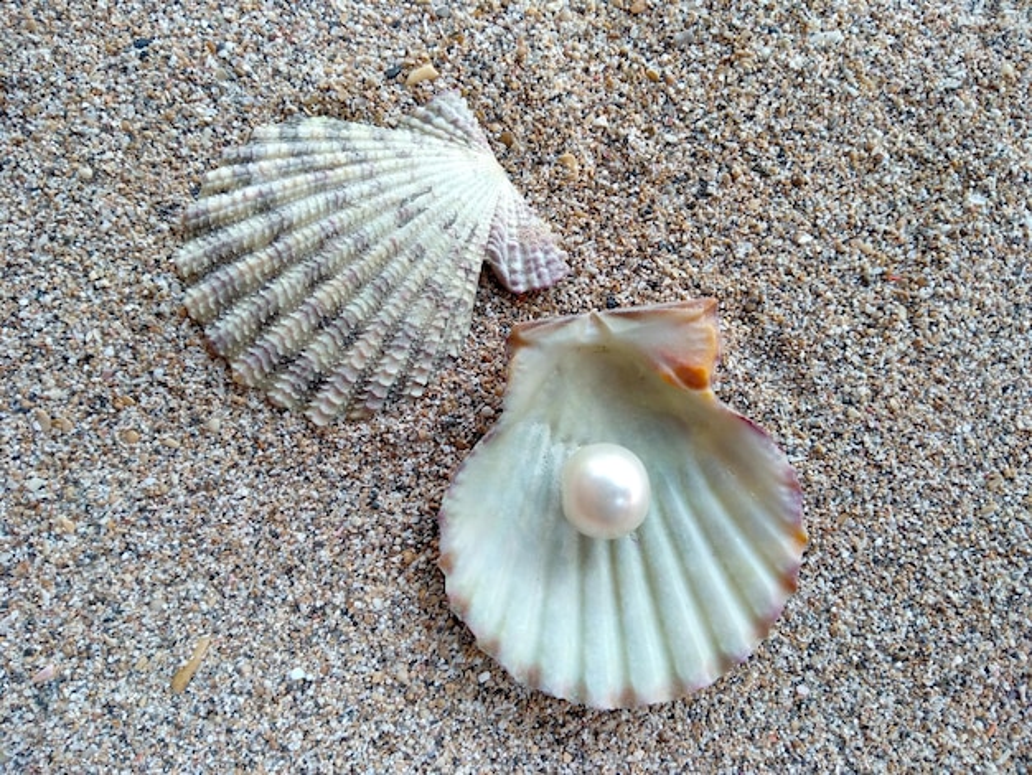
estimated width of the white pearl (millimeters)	10
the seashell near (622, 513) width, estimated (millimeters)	41
